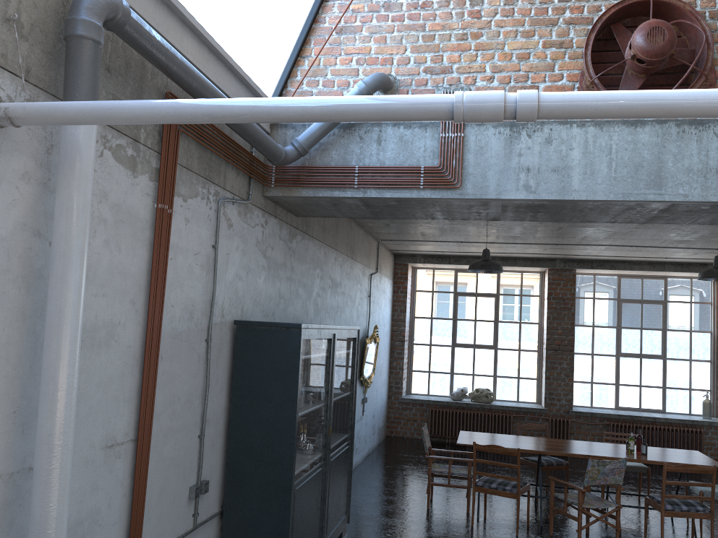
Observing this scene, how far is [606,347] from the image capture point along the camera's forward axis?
13673 millimetres

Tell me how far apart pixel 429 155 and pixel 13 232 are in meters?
3.54

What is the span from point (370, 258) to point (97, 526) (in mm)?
7966

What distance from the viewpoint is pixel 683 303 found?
44.2ft

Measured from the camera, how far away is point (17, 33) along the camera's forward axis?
2772 millimetres

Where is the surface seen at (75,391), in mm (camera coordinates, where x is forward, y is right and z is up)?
(2794, -1236, -536)

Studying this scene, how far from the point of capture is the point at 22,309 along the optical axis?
2858mm

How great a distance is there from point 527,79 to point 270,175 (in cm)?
240

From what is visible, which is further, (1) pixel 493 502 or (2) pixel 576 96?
(1) pixel 493 502

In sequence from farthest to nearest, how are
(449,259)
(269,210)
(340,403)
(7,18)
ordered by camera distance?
1. (449,259)
2. (340,403)
3. (269,210)
4. (7,18)

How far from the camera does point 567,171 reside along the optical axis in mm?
5274

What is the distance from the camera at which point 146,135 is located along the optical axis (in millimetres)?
3822

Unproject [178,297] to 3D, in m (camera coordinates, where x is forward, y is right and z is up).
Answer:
(4.29, -1.21, -0.19)

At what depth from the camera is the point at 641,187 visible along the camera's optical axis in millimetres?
5148

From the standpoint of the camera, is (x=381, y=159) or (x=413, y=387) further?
(x=413, y=387)

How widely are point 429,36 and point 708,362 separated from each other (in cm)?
1076

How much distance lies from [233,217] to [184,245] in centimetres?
88

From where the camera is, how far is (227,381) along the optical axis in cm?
515

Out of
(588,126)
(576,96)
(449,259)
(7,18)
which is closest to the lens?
(576,96)

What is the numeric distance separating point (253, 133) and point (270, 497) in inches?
110

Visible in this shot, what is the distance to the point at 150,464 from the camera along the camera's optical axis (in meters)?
4.01

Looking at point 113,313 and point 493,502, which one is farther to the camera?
point 493,502

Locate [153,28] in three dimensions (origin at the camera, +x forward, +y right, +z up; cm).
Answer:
(382, -122, 143)
